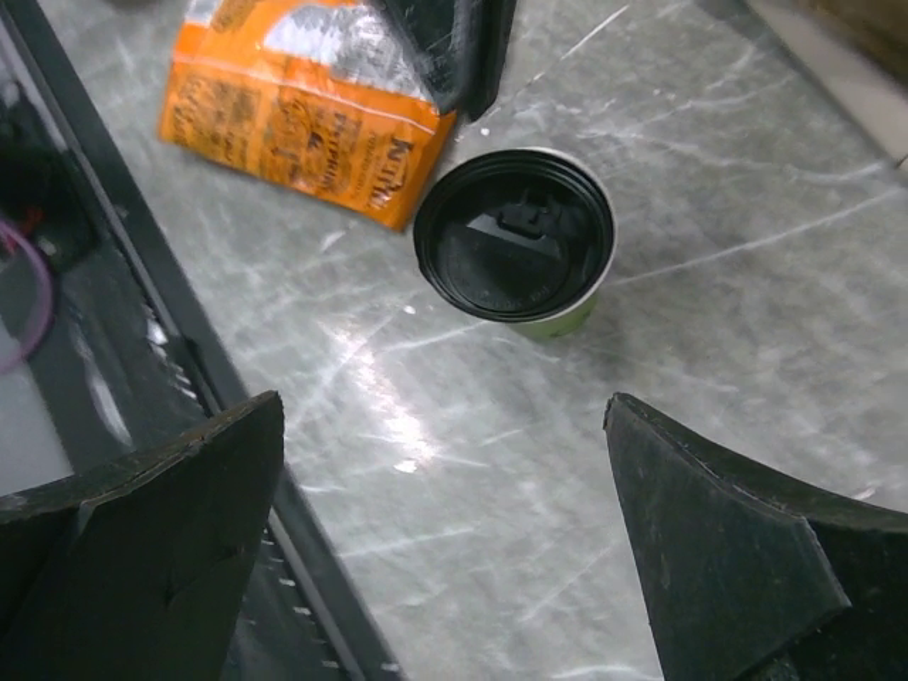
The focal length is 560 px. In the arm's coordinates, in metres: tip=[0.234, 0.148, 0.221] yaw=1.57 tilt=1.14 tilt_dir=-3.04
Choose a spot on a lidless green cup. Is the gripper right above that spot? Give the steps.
Lidless green cup: at (515, 234)
Where the gripper would land: (534, 450)
Gap right in the image ≈ 0.006 m, ignoring height (the point only appears left of the landing spot because of the viewpoint)
Gap up in the image ≈ 0.095 m
Image right, in the arm's axes = (cos(yaw), sin(yaw)) = (cos(1.57), sin(1.57)) = (0.001, 1.000)
Image up, in the arm's axes = (-sin(yaw), cos(yaw)) = (-1.000, 0.001)
Move = gap right · image right + gap up · image up = 0.006 · (0.001, 1.000) + 0.095 · (-1.000, 0.001) = (-0.095, 0.006) m
New position = tip + move = (0.234, 0.148) + (-0.095, 0.006) = (0.139, 0.154) m
Distance to move = √((-0.095)² + 0.006²) = 0.095 m
Lined up (within 0.02 m)? 0.095 ≥ 0.02, so no
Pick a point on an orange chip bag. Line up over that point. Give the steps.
Orange chip bag: at (298, 92)
Where the gripper would land: (534, 450)
Gap right in the image ≈ -0.165 m
Gap up in the image ≈ 0.260 m
Image right, in the arm's axes = (cos(yaw), sin(yaw)) = (cos(1.57), sin(1.57)) = (0.001, 1.000)
Image up, in the arm's axes = (-sin(yaw), cos(yaw)) = (-1.000, 0.001)
Move = gap right · image right + gap up · image up = -0.165 · (0.001, 1.000) + 0.260 · (-1.000, 0.001) = (-0.260, -0.165) m
New position = tip + move = (0.234, 0.148) + (-0.260, -0.165) = (-0.026, -0.017) m
Distance to move = √((-0.260)² + (-0.165)²) = 0.308 m
Already lined up (within 0.02 m)? 0.308 ≥ 0.02, so no
